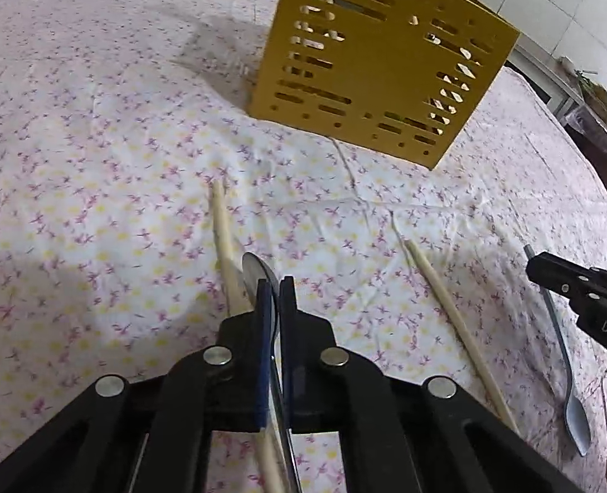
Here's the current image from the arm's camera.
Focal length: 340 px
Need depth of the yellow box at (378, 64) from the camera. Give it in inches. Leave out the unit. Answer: 7.4
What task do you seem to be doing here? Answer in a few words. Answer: Picking up and sorting utensils
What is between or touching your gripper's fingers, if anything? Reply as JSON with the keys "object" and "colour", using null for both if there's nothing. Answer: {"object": "spoon", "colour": "silver"}
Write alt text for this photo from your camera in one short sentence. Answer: A black robot gripper reaches over spoons and pale sticks on a floral tablecloth, near a perforated mustard-yellow container.
